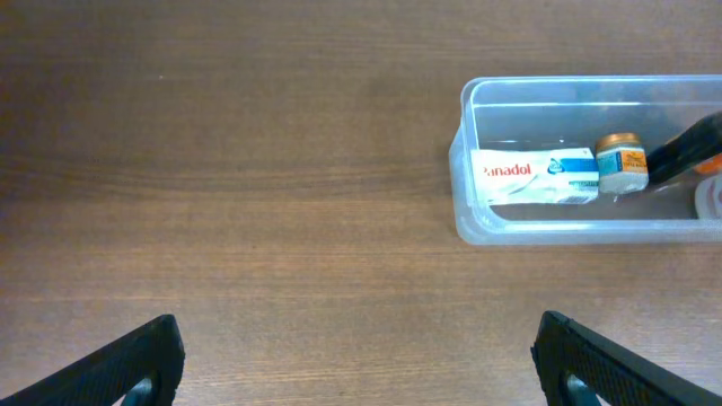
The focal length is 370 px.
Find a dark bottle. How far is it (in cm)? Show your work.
Position in the image: (690, 148)
Edge pixels: (679, 136), (694, 165)
Size in pixels = sqrt((694 - 679)^2 + (165 - 136)^2) = 33 px
Real size: about 2.9 cm
Depth = focal length * real size / size in pixels = 370 * 2.9 / 33 = 32.5 cm
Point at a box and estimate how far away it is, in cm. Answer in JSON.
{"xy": [525, 113], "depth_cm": 34.7}
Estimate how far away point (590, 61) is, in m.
0.437
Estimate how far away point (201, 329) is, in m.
0.329
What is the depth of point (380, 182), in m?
0.379
